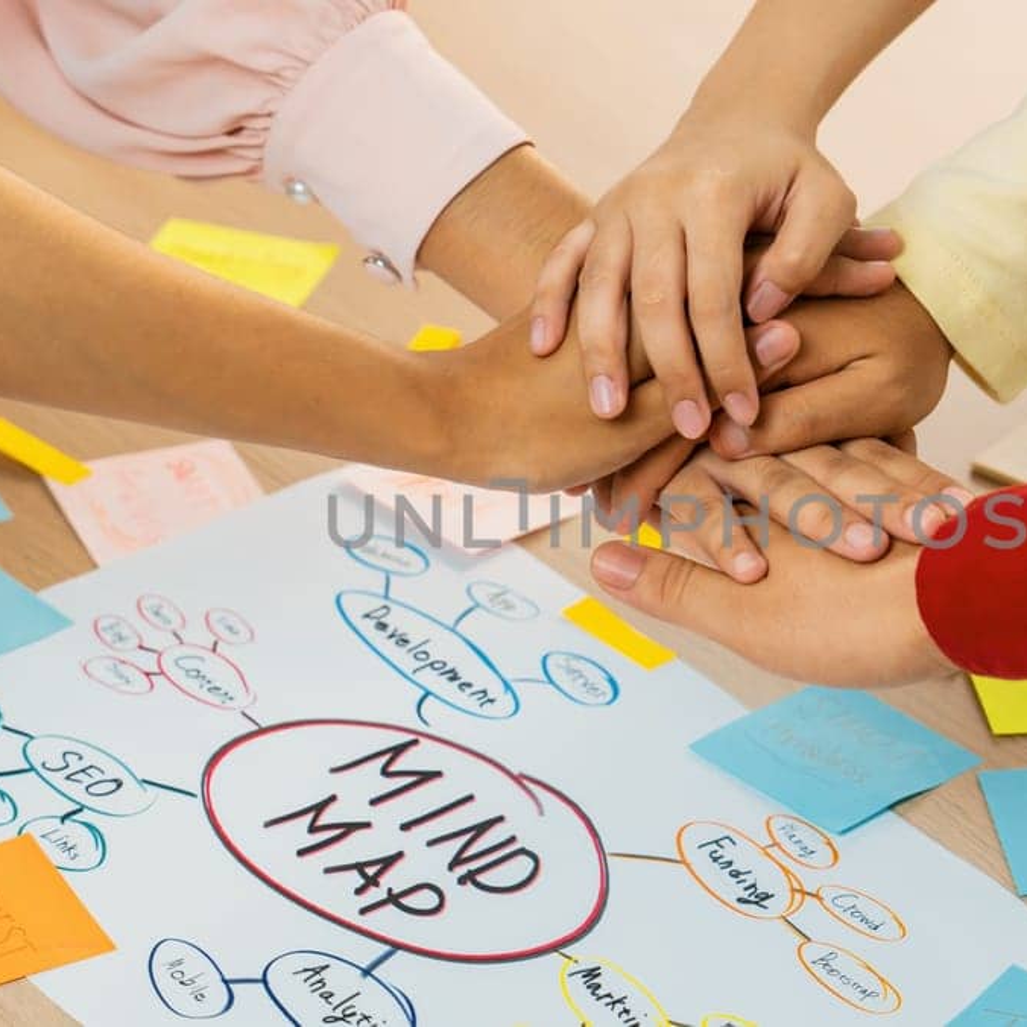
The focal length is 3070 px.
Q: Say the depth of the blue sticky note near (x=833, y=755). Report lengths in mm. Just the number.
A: 1039
